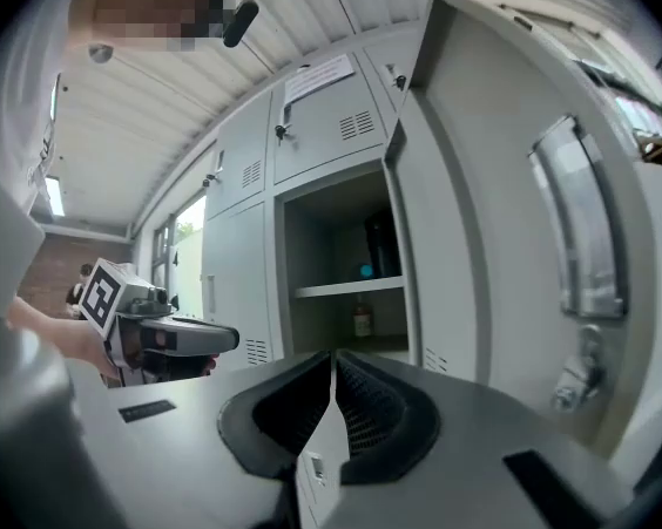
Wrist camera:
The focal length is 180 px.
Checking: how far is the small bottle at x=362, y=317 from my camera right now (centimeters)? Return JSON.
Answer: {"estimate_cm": 61.3}
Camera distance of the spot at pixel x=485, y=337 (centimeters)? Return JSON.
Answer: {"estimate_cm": 10.6}
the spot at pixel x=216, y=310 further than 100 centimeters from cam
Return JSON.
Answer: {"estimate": false}
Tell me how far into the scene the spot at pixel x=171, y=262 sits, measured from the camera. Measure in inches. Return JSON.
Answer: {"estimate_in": 85.4}
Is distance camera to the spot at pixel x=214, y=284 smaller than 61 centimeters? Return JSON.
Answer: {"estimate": true}
